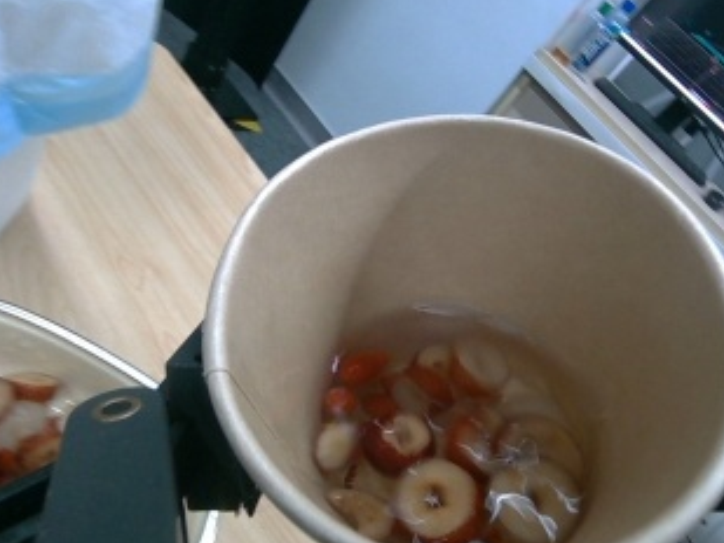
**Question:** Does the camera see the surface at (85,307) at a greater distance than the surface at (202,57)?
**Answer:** No

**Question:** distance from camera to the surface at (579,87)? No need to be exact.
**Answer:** ~1.3 metres

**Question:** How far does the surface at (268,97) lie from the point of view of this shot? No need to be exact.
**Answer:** ~1.9 metres

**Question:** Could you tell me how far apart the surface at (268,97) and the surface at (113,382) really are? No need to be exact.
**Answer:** ~1.8 metres

